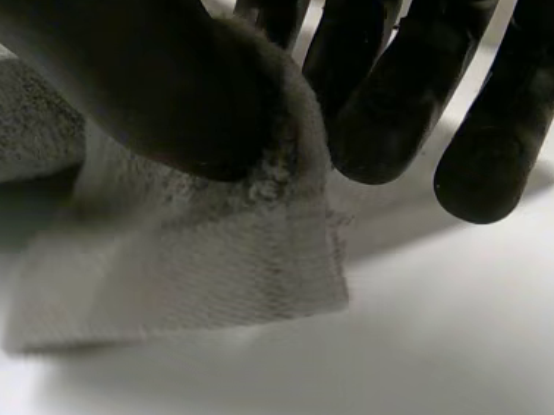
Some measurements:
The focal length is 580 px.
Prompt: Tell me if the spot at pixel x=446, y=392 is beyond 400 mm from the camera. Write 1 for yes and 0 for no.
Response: 0

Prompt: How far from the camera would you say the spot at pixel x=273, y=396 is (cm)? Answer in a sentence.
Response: In this image, the depth of the spot at pixel x=273, y=396 is roughly 21.5 cm.

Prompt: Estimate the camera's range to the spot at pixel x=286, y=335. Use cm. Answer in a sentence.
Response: The range from the camera to the spot at pixel x=286, y=335 is 24.0 cm.

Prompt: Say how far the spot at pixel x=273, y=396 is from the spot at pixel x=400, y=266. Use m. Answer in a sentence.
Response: As the crow flies, the spot at pixel x=273, y=396 to the spot at pixel x=400, y=266 is 0.101 m.

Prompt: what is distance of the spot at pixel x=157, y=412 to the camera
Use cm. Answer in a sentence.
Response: Measured from the camera, the spot at pixel x=157, y=412 is 20.6 cm away.

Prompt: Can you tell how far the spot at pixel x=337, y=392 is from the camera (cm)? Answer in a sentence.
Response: The spot at pixel x=337, y=392 appears at a camera distance of 22.0 cm.

